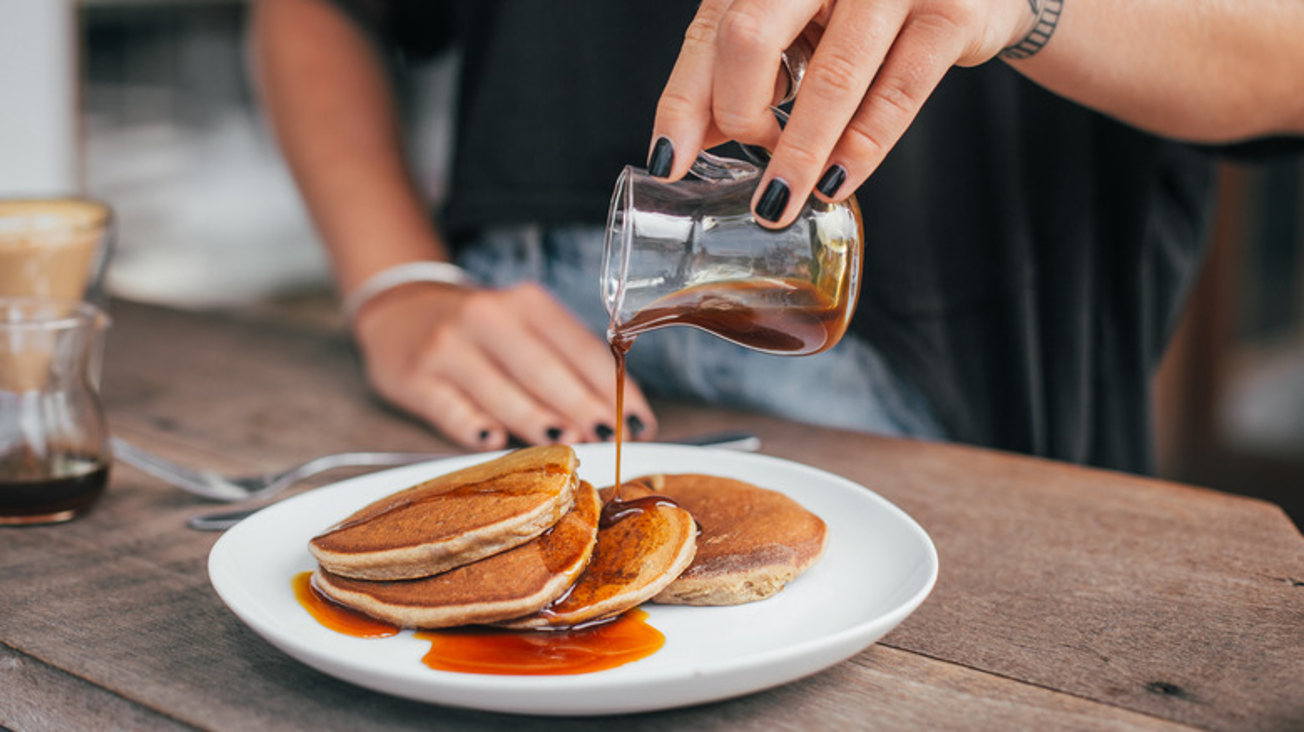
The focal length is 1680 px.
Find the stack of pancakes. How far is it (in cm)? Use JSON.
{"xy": [555, 545], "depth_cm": 58.3}
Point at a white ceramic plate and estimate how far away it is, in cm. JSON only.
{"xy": [696, 635], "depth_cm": 58.5}
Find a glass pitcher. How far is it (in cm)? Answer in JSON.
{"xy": [729, 263], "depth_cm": 60.4}
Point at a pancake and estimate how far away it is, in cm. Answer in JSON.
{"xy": [483, 580], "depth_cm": 56.9}
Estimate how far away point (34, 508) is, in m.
0.709
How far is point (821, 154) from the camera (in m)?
0.591
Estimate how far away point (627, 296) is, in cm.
61.2
